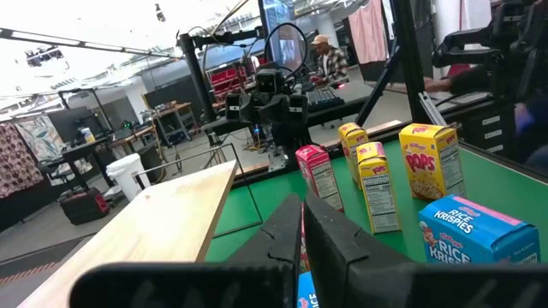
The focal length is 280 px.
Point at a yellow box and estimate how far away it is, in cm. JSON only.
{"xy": [379, 196], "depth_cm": 40.1}
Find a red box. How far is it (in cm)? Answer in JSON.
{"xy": [312, 157], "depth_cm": 47.8}
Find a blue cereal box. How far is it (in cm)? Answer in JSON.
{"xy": [473, 234], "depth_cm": 21.2}
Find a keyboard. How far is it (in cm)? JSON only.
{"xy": [324, 99], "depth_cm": 122.6}
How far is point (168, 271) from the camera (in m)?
0.035
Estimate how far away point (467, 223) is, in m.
0.222
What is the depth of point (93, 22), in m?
3.946
